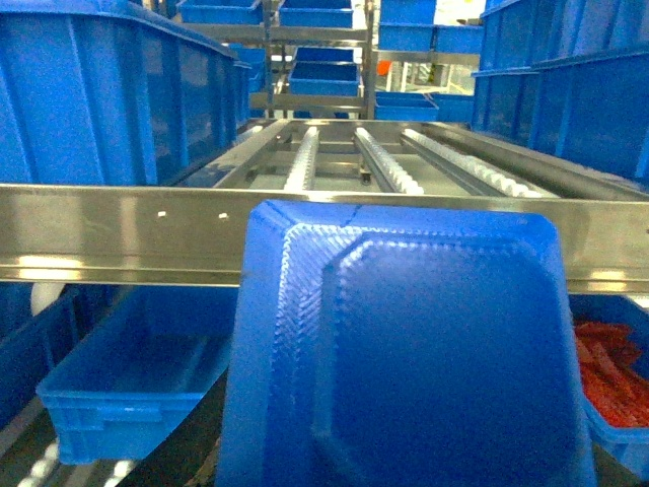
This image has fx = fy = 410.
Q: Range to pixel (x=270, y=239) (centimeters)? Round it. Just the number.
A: 7
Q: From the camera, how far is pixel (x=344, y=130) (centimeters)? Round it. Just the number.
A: 125
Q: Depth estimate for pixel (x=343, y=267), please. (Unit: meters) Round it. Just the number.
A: 0.06
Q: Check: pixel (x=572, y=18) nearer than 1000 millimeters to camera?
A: Yep.
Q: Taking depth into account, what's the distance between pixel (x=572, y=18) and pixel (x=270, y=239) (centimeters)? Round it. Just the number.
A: 90
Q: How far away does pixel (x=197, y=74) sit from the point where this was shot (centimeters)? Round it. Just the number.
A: 54
